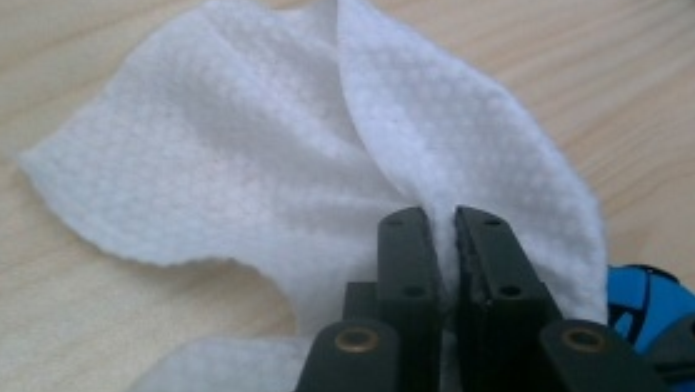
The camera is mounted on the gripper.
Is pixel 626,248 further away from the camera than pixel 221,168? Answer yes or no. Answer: Yes.
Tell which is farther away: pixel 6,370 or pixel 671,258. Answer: pixel 671,258
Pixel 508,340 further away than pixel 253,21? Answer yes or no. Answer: No.
